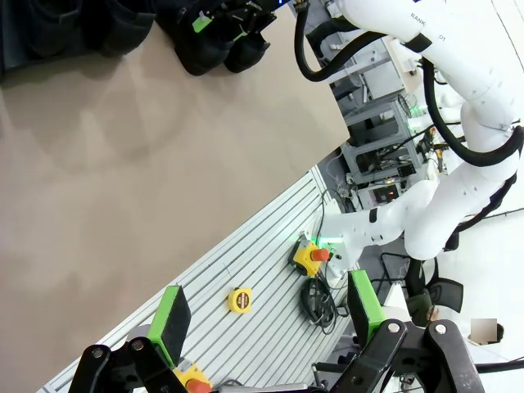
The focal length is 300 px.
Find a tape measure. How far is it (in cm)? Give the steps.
Location: (241, 298)
Opposite edges: (239, 288), (239, 313)
Size in the image = 313 − 288 = 25 px
Real size ≈ 5.9 cm
Depth = focal length × real size ÷ size in the image = 300 × 5.9 ÷ 25 = 70.8 cm
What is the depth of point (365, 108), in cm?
275.7
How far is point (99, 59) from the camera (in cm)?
39.5
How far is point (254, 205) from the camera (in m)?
0.594
